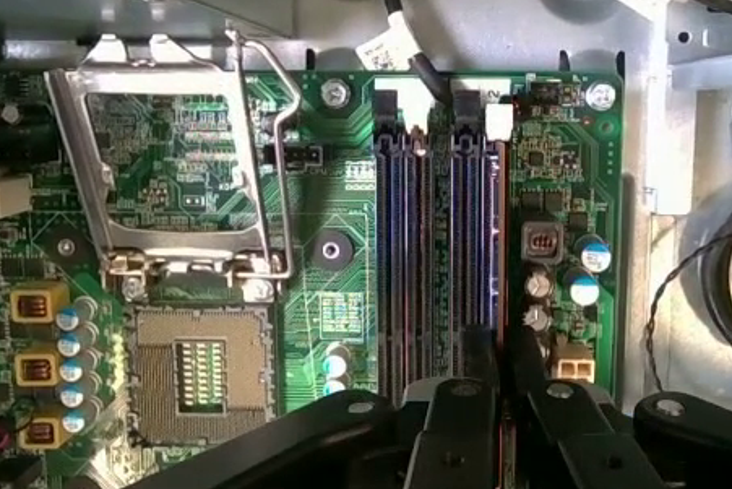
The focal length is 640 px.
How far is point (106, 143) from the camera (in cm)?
17.1
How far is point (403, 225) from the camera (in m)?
0.167
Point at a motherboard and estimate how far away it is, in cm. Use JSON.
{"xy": [104, 350], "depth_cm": 18.1}
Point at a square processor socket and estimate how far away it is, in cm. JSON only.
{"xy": [202, 361], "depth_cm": 18.1}
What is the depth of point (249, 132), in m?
0.153
